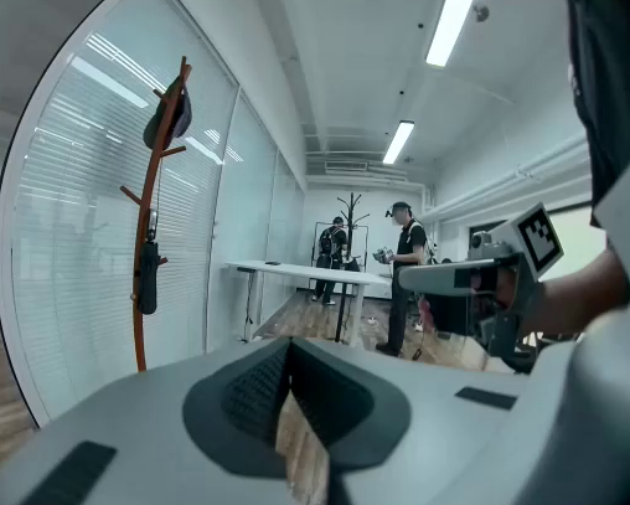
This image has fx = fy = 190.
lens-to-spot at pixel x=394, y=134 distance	7 feet
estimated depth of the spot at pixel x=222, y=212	4 feet
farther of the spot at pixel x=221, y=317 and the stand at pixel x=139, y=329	the spot at pixel x=221, y=317
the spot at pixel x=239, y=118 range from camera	4 feet
